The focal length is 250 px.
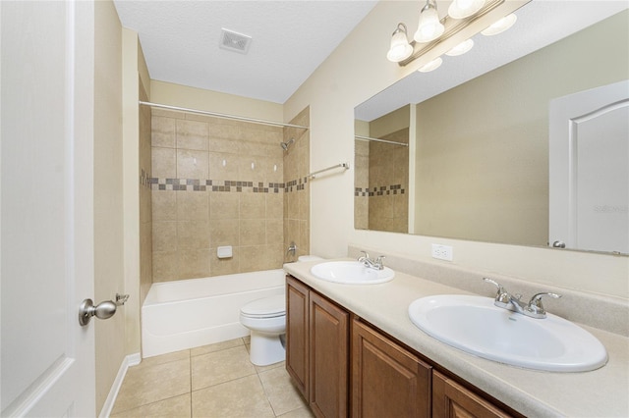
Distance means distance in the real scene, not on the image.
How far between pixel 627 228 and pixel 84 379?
60.8 inches

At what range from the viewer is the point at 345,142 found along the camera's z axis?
195 centimetres

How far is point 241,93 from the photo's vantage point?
2.94 m

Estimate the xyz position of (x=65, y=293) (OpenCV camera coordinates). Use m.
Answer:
(-0.56, 0.19, 0.55)

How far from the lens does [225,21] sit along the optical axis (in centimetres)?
178

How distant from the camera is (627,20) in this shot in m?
0.73

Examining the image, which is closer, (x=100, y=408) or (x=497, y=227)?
(x=497, y=227)

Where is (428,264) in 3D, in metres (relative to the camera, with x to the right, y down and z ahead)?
(0.57, 0.28, 1.23)

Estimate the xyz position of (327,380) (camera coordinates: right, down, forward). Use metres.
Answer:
(0.06, 0.80, 1.16)

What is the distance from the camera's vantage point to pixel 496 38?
1.04 metres

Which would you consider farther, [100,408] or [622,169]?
[100,408]

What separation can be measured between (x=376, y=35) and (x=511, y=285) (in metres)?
1.62

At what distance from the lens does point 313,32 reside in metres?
1.90

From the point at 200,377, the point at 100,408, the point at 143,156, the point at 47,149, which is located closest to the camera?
the point at 47,149

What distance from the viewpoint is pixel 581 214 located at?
0.82 metres

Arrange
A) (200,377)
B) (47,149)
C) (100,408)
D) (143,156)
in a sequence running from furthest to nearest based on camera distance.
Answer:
(143,156) > (200,377) > (100,408) > (47,149)

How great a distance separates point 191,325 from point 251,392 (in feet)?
2.86

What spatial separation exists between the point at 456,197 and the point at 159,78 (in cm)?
299

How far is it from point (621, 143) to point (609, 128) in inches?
2.4

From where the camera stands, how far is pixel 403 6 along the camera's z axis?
4.67 ft

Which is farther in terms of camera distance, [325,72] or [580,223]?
[325,72]

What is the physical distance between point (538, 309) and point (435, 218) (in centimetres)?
60

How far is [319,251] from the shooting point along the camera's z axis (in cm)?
231
